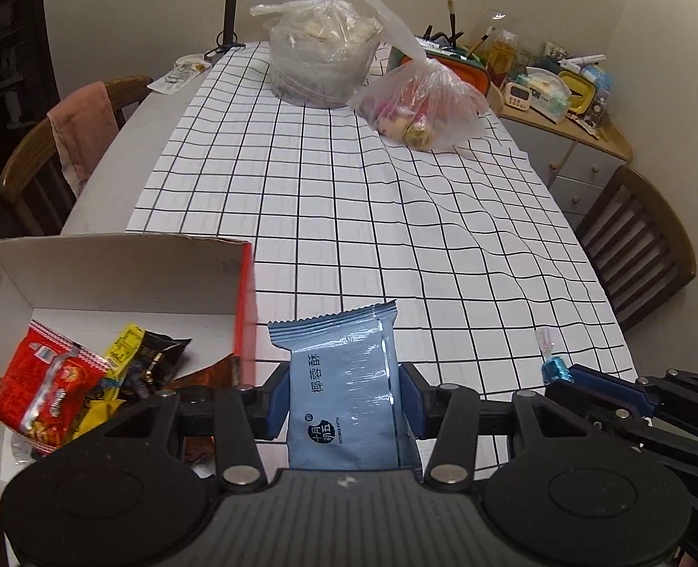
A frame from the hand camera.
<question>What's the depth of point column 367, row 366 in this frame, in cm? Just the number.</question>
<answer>13.9</answer>
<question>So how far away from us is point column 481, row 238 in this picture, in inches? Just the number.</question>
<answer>18.4</answer>
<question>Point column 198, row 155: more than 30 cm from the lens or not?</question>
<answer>yes</answer>
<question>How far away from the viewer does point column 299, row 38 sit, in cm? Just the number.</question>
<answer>51.7</answer>
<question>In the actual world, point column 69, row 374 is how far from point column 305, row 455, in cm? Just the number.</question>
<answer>22.0</answer>
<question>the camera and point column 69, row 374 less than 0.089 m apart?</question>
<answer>no</answer>
